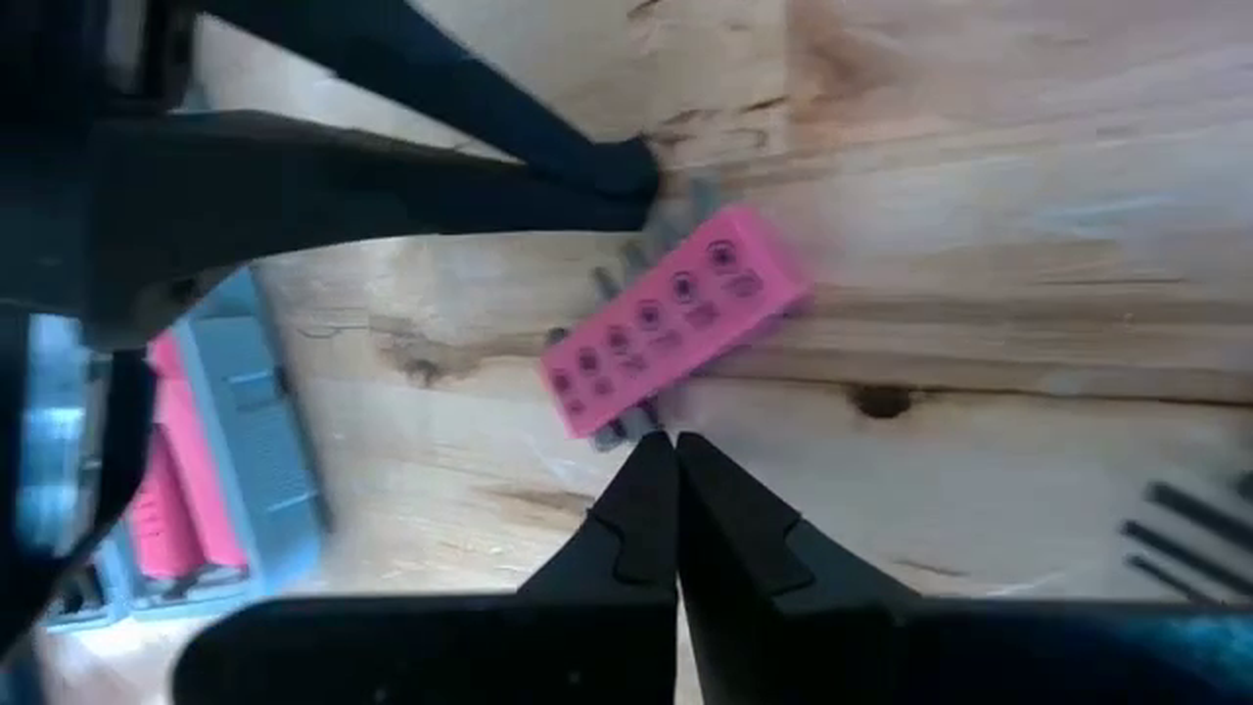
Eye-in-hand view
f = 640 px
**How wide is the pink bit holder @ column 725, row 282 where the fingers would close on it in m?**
0.018 metres or so.

